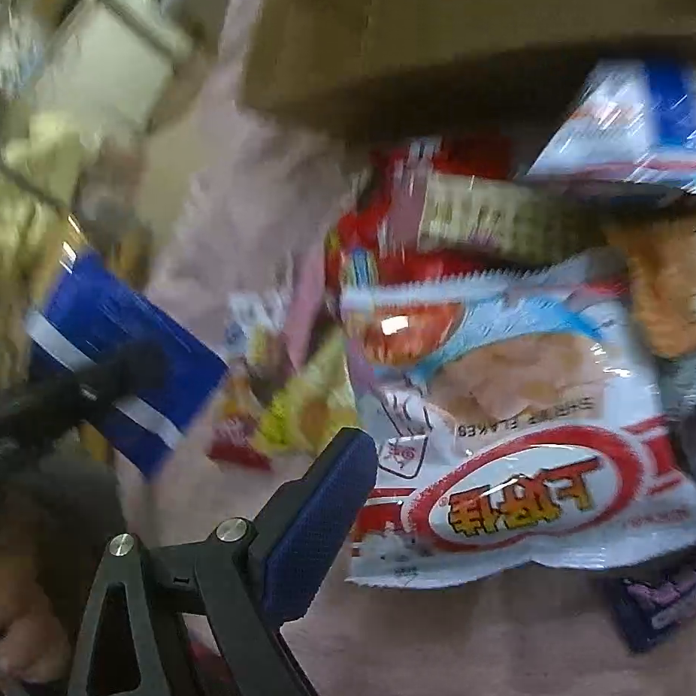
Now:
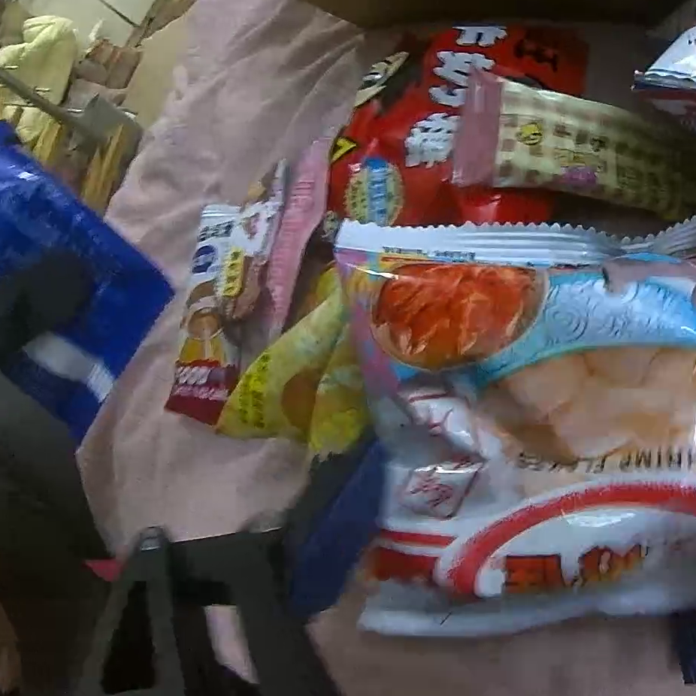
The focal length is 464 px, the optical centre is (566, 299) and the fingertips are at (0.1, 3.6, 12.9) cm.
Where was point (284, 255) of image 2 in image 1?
[298, 330]
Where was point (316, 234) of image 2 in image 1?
[320, 311]
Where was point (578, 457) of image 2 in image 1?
[497, 420]
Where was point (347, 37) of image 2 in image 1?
[331, 152]
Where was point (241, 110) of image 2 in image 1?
[253, 217]
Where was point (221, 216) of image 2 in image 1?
[245, 304]
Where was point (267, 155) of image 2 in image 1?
[278, 254]
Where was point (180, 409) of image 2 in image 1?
[220, 455]
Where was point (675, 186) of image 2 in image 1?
[569, 244]
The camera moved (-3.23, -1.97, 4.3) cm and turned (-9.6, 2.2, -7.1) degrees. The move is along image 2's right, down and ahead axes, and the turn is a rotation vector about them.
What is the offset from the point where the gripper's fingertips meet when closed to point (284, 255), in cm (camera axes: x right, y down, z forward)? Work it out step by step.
Same point in image 1: (298, 330)
Lens distortion: too large to triangulate
Estimated depth ≈ 14.6 cm
Right of the camera ≈ -10.2 cm
Down from the camera ≈ -1.6 cm
From the fingertips = (right, down, depth) - fingertips = (-10.2, -1.6, 14.6) - (0.1, 3.6, 12.9) = (-10.3, -5.2, 1.7) cm
Between the fingers? no
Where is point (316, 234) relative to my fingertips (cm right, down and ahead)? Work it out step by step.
Same point in image 1: (320, 311)
Lens distortion: too large to triangulate
Estimated depth ≈ 14.0 cm
Right of the camera ≈ -8.4 cm
Down from the camera ≈ -2.2 cm
From the fingertips = (right, down, depth) - fingertips = (-8.4, -2.2, 14.0) - (0.1, 3.6, 12.9) = (-8.5, -5.8, 1.1) cm
Between the fingers? no
